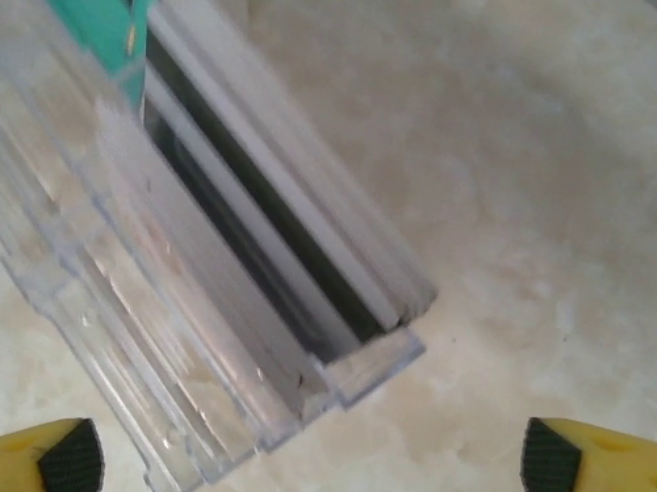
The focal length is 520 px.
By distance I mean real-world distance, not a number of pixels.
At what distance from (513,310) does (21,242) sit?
21.2 centimetres

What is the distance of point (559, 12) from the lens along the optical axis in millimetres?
240

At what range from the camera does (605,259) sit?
8.70 inches

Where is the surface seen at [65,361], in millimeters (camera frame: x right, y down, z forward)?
(-110, 48, 211)

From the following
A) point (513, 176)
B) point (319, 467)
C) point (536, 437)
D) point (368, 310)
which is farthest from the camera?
point (513, 176)

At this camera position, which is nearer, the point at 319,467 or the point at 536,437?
the point at 536,437

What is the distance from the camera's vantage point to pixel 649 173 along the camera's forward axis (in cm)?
22.7

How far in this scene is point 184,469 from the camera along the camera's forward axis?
8.06 inches

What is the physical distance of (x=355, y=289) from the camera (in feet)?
0.363

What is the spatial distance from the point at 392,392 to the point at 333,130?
0.115 metres

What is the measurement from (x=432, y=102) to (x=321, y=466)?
0.162 metres

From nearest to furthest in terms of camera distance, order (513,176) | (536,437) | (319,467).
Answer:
(536,437) < (319,467) < (513,176)

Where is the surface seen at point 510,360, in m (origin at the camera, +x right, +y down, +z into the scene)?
(0.074, 0.047, 0.214)

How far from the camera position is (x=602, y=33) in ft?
0.781

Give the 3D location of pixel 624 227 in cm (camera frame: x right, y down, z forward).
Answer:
(12.6, -0.8, 22.3)

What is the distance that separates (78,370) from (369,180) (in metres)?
0.147

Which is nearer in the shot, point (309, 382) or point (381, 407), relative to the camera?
point (309, 382)

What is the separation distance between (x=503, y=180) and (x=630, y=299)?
0.072 meters

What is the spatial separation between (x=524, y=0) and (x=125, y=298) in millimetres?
224

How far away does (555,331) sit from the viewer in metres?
0.216

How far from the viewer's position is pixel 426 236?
0.222 meters

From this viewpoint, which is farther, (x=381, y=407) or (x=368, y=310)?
(x=381, y=407)

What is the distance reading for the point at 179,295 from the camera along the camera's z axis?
0.709 feet
